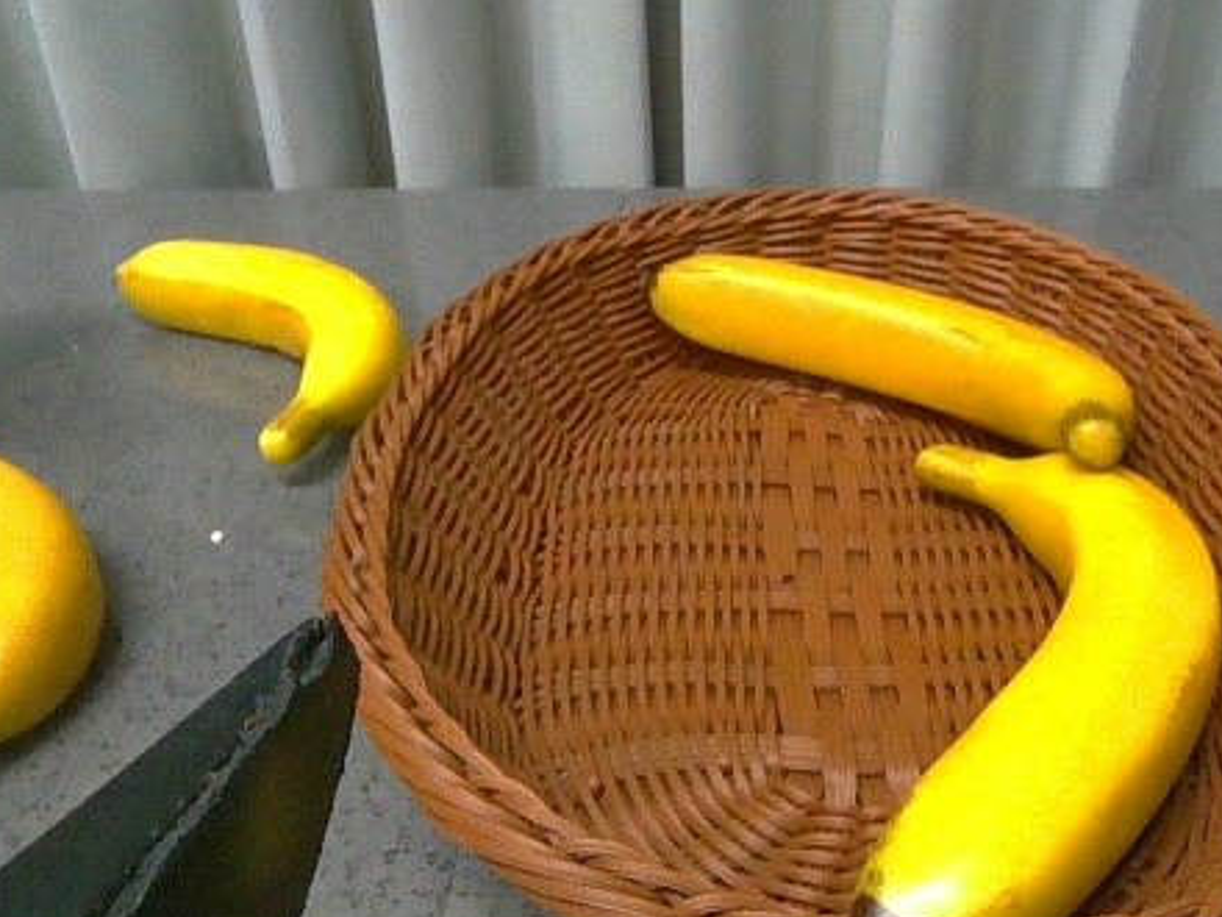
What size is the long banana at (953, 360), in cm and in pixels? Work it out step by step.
True span ≈ 17.5 cm
Edges: (660, 269), (1135, 417)
Apparent span = sqrt((1135 - 660)^2 + (417 - 269)^2) = 498 px
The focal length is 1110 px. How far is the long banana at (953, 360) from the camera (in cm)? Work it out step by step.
Distance = focal length * true span / apparent span = 1110 * 17.5 / 498 = 39.0 cm
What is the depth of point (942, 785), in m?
0.23
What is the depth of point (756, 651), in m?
0.30
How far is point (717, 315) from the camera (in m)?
0.41
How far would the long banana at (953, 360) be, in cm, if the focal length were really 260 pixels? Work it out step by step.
Distance = focal length * true span / apparent span = 260 * 17.5 / 498 = 9.1 cm
